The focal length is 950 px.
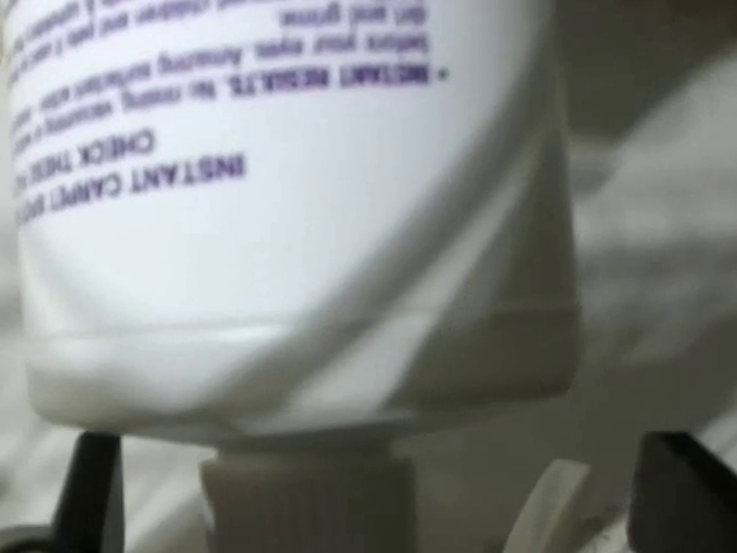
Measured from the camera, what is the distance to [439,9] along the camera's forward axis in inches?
4.37

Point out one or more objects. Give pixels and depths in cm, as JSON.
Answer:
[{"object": "bottle", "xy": [274, 193], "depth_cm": 10.4}]

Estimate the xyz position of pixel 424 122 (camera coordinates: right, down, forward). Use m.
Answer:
(0.006, -0.017, 0.109)

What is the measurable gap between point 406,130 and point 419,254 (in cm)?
1.4

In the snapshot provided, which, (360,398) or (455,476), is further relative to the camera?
(455,476)

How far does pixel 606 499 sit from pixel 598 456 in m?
0.018

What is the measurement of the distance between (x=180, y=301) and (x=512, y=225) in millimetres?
39

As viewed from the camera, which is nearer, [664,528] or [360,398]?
[360,398]

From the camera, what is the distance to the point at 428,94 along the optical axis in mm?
109

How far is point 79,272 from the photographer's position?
11.0cm

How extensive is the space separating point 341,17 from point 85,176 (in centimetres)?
3.4

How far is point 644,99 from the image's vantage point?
41.8 cm

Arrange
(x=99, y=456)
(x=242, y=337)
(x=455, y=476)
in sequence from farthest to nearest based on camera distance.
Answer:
(x=455, y=476) > (x=99, y=456) > (x=242, y=337)

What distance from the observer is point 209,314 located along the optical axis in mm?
104

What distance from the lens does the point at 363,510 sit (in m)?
0.129

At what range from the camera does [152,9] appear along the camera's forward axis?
4.23 inches

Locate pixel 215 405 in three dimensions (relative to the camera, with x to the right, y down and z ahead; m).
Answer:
(-0.017, 0.015, 0.106)

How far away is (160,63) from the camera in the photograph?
0.350ft
